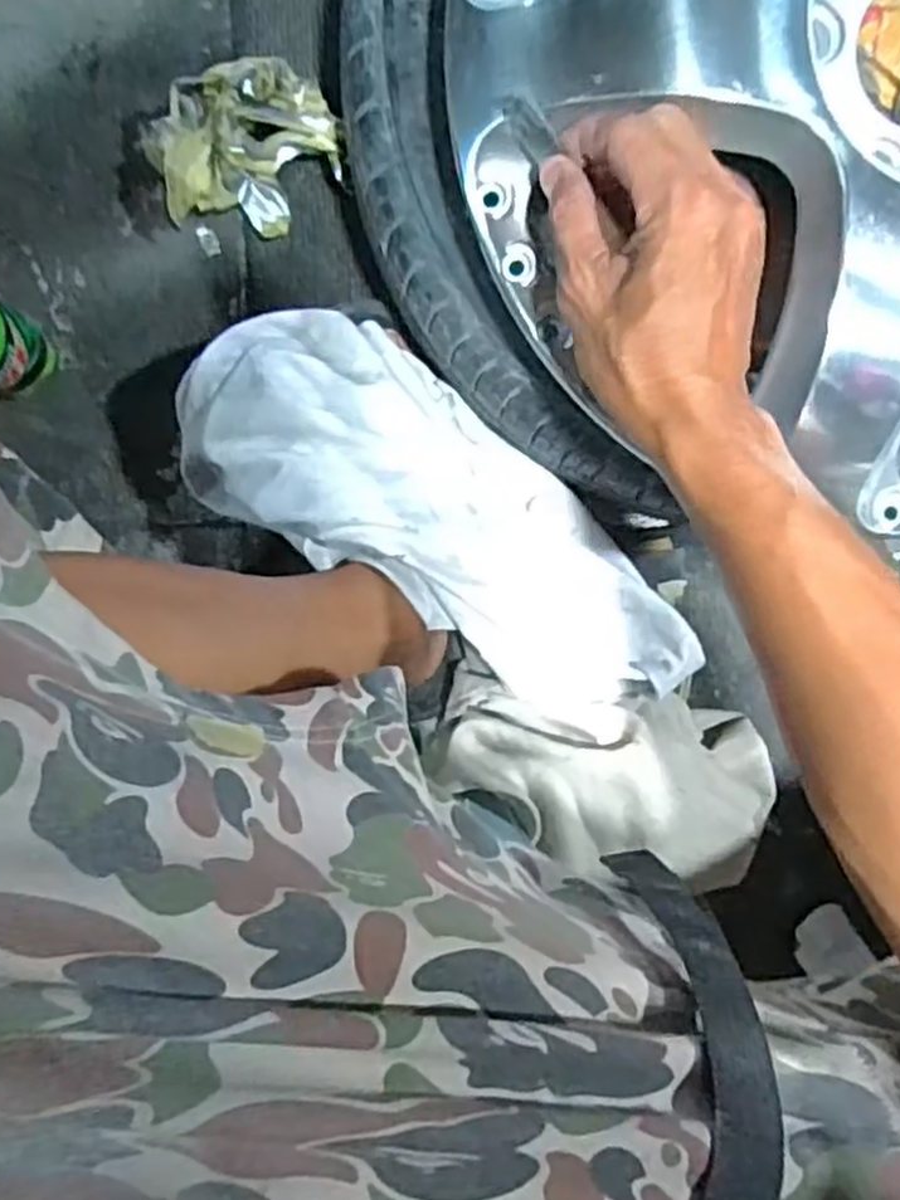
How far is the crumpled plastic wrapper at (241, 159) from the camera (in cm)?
56.9
